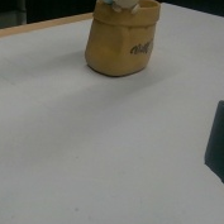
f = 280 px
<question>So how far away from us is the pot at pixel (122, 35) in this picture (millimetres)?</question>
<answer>316 mm</answer>
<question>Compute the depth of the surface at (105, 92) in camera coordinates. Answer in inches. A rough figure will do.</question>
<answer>12 in</answer>
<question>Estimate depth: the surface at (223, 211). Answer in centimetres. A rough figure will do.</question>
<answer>19 cm</answer>
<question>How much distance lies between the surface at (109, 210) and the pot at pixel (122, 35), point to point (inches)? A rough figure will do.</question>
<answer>8 in</answer>
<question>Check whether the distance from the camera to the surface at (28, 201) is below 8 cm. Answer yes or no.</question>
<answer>no</answer>
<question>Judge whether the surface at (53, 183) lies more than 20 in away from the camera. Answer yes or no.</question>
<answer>no</answer>
